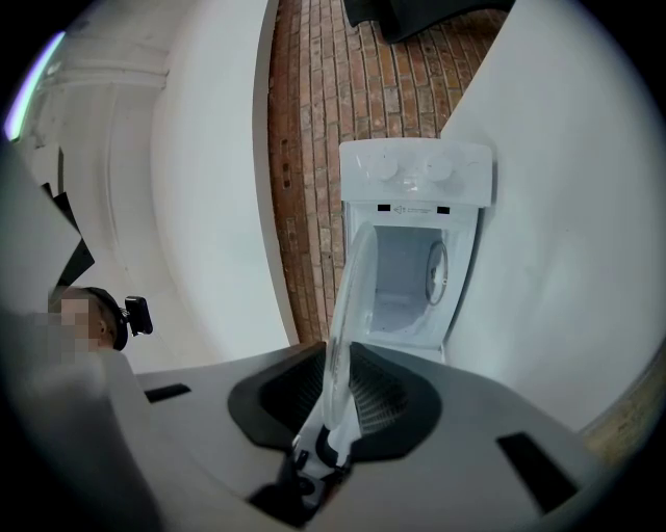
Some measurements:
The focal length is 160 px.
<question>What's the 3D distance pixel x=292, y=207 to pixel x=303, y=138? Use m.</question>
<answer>About 0.302 metres apart.</answer>
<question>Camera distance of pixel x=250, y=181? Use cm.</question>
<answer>Looks like 54.8 centimetres.</answer>
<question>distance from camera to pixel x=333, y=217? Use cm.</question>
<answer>Somewhere near 63.4 centimetres.</answer>
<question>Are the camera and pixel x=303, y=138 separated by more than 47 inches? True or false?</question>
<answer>False.</answer>
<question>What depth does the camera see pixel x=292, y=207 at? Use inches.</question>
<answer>Roughly 26.7 inches.</answer>
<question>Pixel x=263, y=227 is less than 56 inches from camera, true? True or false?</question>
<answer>True.</answer>
